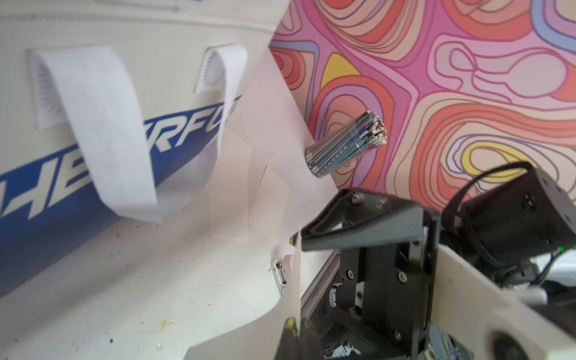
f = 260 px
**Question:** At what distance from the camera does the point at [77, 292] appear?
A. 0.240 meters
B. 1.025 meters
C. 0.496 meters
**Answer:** A.

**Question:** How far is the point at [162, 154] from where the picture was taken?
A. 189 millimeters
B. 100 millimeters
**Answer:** A.

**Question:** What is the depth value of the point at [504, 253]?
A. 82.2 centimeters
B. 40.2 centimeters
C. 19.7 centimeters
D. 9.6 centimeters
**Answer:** C.

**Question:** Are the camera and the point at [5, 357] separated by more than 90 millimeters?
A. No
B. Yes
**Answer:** B.

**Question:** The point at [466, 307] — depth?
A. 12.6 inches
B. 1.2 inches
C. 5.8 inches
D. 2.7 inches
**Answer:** C.

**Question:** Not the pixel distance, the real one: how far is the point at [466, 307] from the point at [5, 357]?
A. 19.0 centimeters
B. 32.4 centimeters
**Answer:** B.

